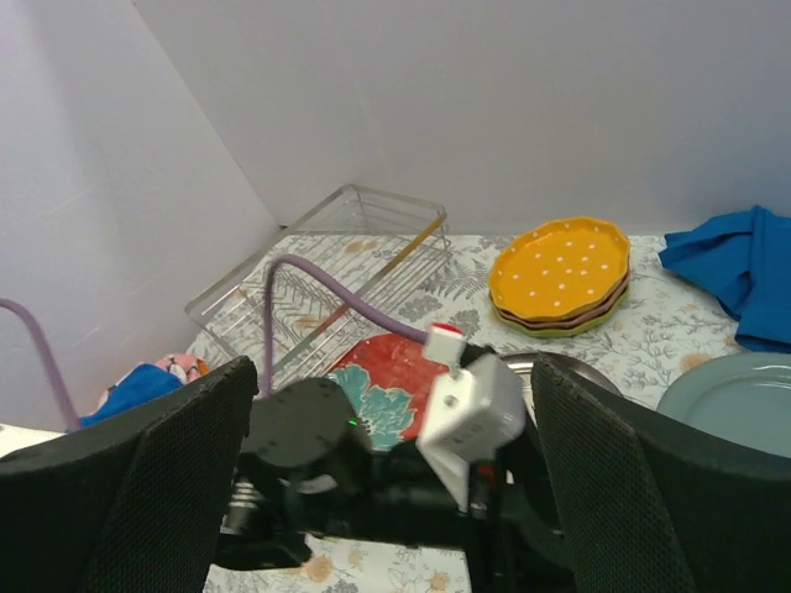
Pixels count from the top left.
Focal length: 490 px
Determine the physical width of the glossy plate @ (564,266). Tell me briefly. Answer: Side to side, the width of the glossy plate @ (564,266) is about 0.190 metres.
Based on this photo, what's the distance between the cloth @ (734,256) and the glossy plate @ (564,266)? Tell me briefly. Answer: As the crow flies, the cloth @ (734,256) to the glossy plate @ (564,266) is 0.204 metres.
